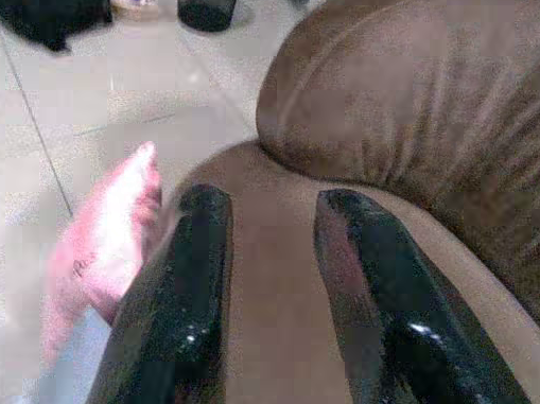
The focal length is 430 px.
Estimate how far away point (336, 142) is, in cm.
62.1
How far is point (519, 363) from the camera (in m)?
0.539
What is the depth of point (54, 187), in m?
0.992
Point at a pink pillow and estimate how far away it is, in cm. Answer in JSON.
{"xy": [104, 244], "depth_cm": 56.3}
